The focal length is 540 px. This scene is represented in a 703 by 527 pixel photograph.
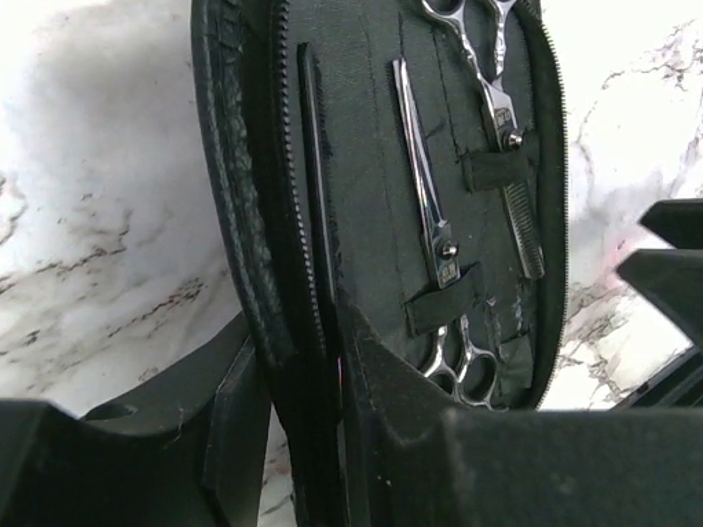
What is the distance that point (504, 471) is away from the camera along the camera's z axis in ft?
0.109

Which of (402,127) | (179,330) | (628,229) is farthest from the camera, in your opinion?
(628,229)

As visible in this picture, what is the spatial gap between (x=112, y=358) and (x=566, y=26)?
0.226 metres

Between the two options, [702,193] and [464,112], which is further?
[702,193]

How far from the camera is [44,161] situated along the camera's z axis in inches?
5.28

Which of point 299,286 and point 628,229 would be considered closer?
point 299,286

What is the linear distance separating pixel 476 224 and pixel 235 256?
0.130m

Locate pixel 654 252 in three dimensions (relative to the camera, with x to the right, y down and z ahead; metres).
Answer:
(0.111, -0.004, 0.202)

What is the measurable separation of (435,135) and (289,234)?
9.6 cm

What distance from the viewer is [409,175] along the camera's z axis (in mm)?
195

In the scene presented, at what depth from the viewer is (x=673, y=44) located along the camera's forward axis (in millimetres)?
288

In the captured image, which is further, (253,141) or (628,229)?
(628,229)

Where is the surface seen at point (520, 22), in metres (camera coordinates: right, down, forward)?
(0.066, -0.094, 0.210)

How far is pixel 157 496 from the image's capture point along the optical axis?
49 millimetres

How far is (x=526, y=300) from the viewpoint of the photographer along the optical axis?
0.827 feet

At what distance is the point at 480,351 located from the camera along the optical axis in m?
0.234

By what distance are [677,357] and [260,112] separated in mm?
367

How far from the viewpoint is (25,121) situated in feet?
0.425

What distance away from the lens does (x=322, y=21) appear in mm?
160

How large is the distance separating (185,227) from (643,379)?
1.050ft

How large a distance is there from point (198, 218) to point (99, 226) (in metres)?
0.028

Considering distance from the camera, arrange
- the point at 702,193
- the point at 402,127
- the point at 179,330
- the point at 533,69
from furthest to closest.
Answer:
1. the point at 702,193
2. the point at 533,69
3. the point at 402,127
4. the point at 179,330

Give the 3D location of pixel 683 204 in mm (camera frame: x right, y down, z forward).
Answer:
(148, -27, 245)
